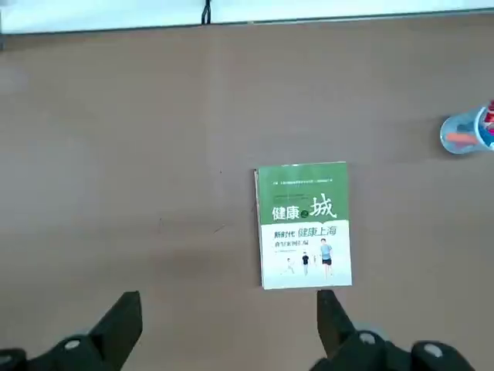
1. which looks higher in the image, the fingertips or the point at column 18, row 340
the fingertips
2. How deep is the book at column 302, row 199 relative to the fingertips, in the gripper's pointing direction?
roughly 427 mm
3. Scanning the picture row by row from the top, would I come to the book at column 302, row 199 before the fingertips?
yes
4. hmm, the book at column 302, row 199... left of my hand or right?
right
